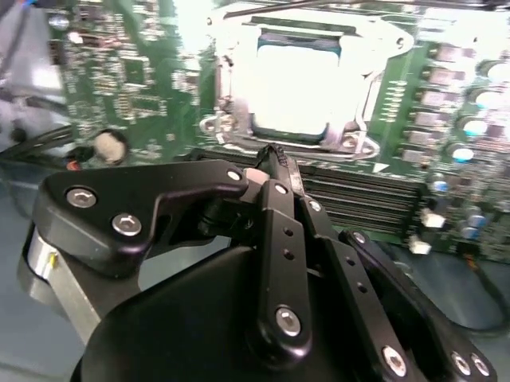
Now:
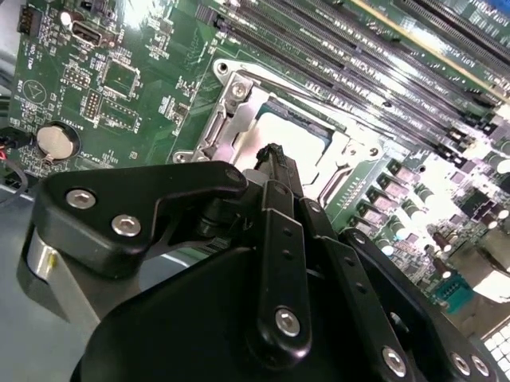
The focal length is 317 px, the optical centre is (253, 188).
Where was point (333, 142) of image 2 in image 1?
[344, 49]
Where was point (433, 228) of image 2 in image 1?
out of view
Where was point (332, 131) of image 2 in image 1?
[339, 37]
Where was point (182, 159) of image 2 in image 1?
[208, 126]
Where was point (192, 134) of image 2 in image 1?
[208, 98]
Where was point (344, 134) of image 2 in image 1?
[355, 35]
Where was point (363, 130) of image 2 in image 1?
[376, 21]
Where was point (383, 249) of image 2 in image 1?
[456, 153]
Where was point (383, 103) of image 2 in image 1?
out of view
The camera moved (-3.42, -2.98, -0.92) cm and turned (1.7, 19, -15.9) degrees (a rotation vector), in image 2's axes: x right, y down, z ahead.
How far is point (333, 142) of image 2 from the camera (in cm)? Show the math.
Match in image 1: (344, 49)
Lens distortion: small
With the camera's turn undone = (344, 49) rotated by (-1.7, -19, 15.9) degrees = (268, 81)
Shift in x = 268 − 333 = -65 px
Pixels from centre = 268 − 253 = 15 px
Depth = (focal length × move right − pixels from centre × move ahead) / shift = (317 × (-3.42) − 15 × (-0.92)) / (-65) = (-1084.14 − (-13.8)) / (-65) = -1070.34 / (-65) = 16.5 cm
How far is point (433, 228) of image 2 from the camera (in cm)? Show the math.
Match in image 1: out of view, so can't triangulate
Depth by eye ≈ 20.1 cm
